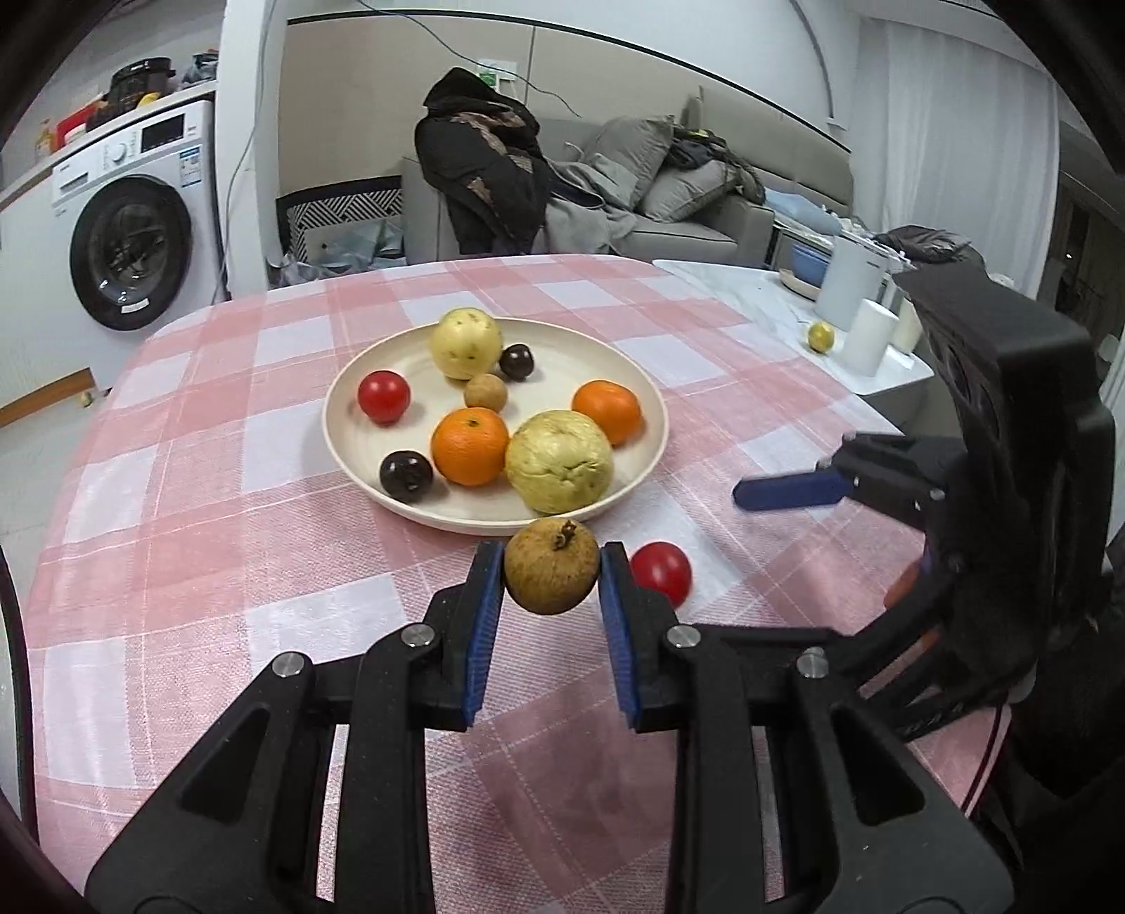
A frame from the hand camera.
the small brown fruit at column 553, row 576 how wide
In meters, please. Roughly 0.025 meters.
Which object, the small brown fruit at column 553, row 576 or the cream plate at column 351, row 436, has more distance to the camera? The cream plate, by depth.
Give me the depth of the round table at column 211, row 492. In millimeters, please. That's 187 millimeters.
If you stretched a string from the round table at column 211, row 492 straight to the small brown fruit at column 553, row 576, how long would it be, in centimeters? About 20.8 centimeters apart.
